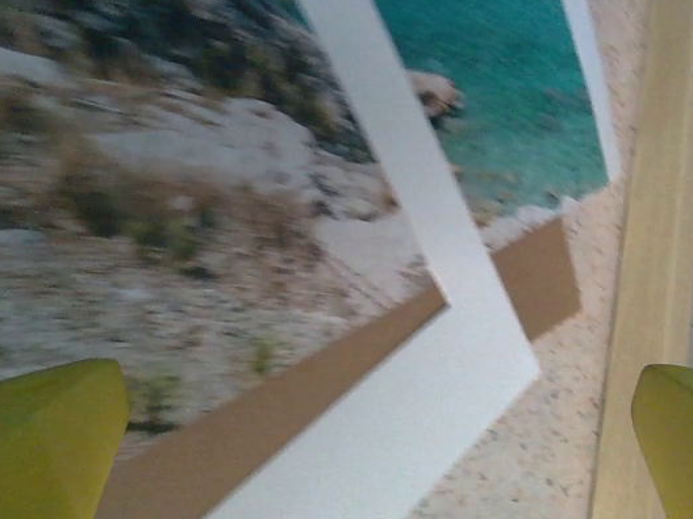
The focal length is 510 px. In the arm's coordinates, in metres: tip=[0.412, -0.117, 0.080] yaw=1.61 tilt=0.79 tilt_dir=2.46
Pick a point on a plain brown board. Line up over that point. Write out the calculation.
Plain brown board: at (184, 473)
Going straight down, the gripper lands at: (254, 338)
Gap right in the picture ≈ -0.018 m
Gap up in the picture ≈ -0.034 m
Picture right, in the arm's axes = (cos(yaw), sin(yaw)) = (cos(1.61), sin(1.61)) = (-0.039, 0.999)
Picture up, in the arm's axes = (-sin(yaw), cos(yaw)) = (-0.999, -0.039)
Move = gap right × picture right + gap up × picture up = -0.018 × (-0.039, 0.999) + (-0.034) × (-0.999, -0.039) = (0.035, -0.017) m
New position = tip + move = (0.412, -0.117) + (0.035, -0.017) = (0.447, -0.134) m
Length of the move = √(0.035² + (-0.017)²) = 0.039 m
Lined up already (within 0.02 m)? 0.039 ≥ 0.02, so no
